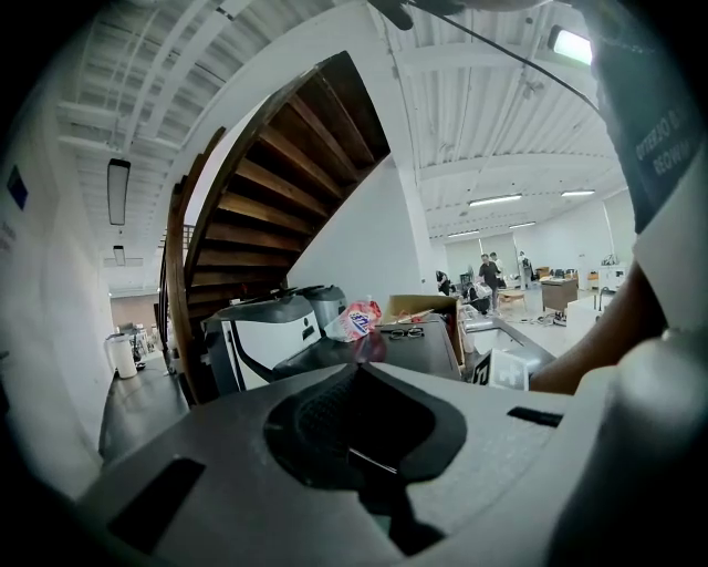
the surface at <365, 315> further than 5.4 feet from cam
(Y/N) N
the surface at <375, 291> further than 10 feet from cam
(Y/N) N
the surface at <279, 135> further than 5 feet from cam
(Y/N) N
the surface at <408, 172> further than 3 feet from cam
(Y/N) Y
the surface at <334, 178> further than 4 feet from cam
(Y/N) Y
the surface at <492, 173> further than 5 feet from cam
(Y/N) Y
